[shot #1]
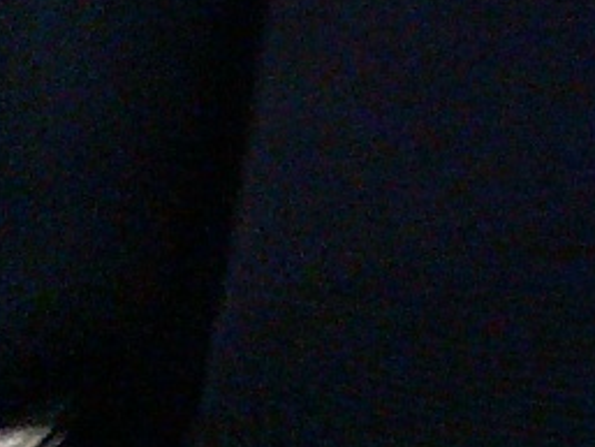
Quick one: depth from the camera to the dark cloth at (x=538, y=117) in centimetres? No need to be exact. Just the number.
8
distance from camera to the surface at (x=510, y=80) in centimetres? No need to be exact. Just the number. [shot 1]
8
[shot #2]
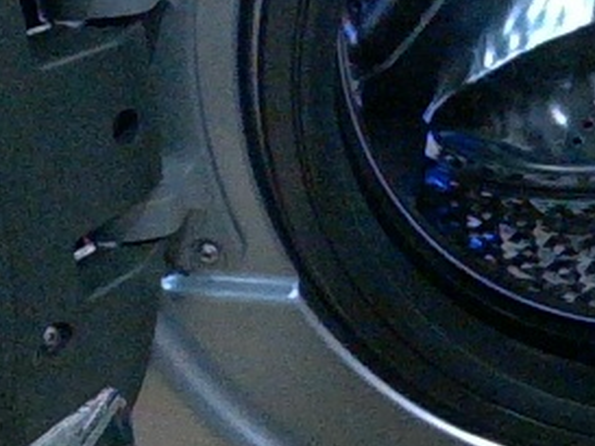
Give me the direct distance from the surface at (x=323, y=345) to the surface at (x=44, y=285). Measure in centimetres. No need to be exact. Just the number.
14
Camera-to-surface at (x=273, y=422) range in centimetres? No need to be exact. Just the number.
40
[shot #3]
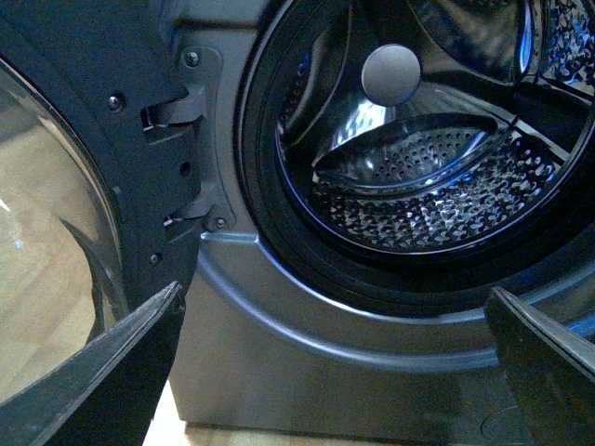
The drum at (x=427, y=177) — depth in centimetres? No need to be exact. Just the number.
75
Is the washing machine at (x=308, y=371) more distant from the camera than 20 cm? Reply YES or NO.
YES.
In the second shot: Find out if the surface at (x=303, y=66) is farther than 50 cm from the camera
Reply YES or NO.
NO.
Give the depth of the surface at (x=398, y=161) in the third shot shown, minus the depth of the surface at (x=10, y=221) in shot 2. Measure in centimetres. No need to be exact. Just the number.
50
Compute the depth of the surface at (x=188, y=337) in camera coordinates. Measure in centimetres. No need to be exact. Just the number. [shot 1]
10
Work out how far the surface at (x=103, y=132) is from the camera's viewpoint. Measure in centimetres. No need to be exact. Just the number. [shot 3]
21
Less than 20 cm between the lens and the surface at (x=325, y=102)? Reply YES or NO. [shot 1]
YES.
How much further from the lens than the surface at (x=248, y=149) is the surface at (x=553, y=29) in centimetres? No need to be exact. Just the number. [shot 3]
28
